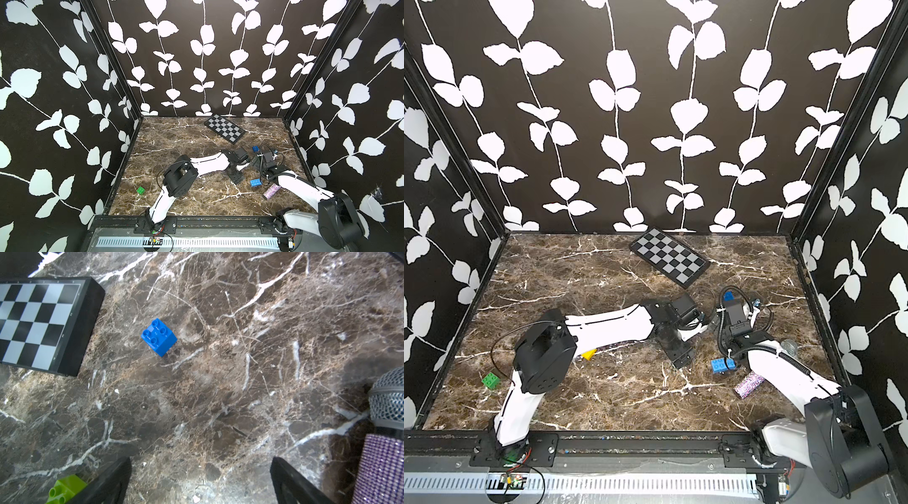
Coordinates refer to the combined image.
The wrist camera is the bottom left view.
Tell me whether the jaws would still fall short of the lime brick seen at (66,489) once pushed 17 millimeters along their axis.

yep

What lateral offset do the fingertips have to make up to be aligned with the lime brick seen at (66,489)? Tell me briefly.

Measured left/right from the fingertips, the lime brick seen at (66,489) sits 6.0 inches left.

